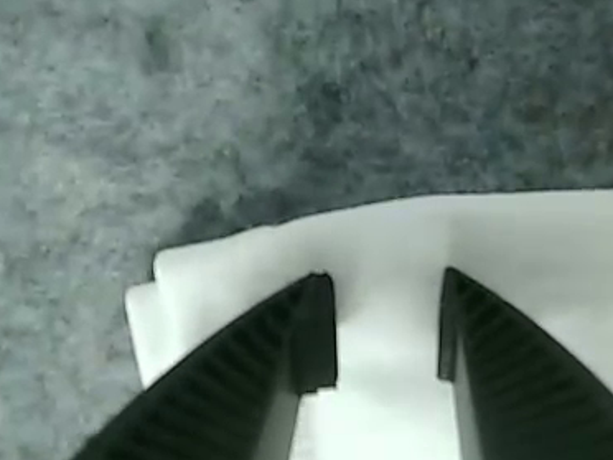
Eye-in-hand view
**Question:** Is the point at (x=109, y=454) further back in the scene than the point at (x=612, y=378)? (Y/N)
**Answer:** N

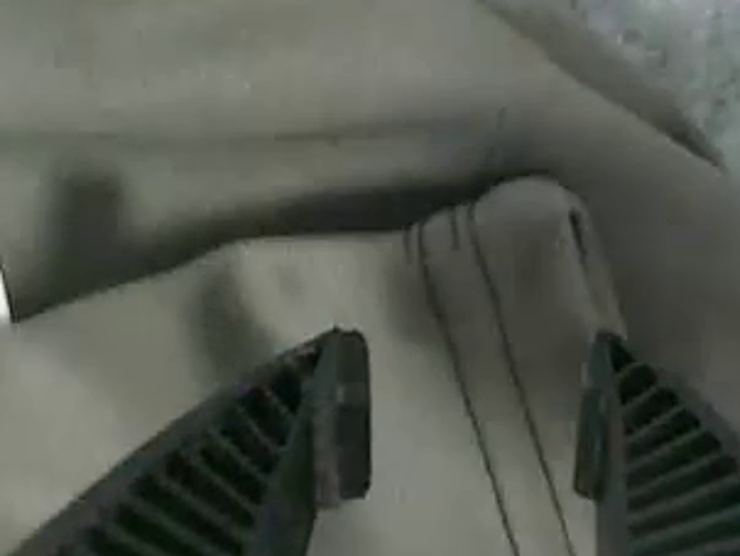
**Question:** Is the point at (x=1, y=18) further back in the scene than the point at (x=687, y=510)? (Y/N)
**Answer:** Y

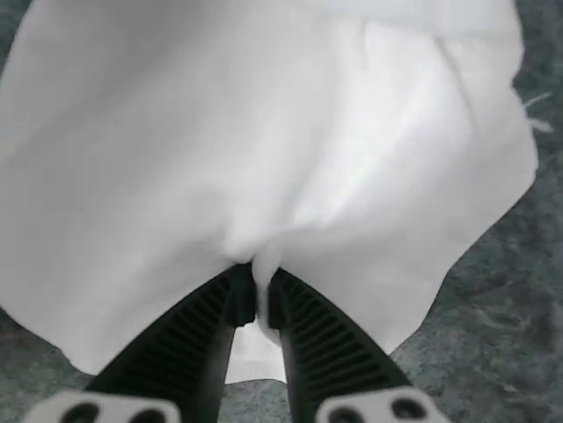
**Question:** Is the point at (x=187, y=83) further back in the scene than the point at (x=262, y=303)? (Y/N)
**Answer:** N

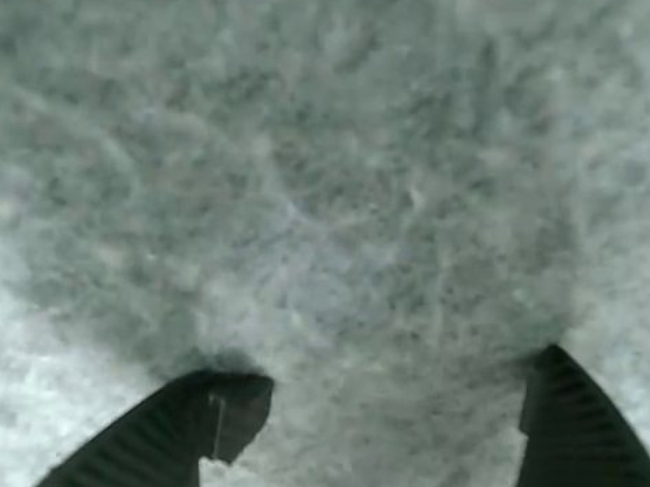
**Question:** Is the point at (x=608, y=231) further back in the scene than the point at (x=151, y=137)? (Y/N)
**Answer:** Y

